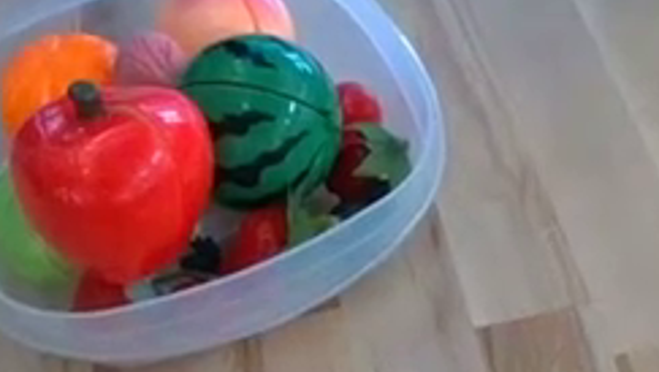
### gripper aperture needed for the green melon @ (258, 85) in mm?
~44 millimeters

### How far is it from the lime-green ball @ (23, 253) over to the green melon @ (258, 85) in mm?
~94 millimeters

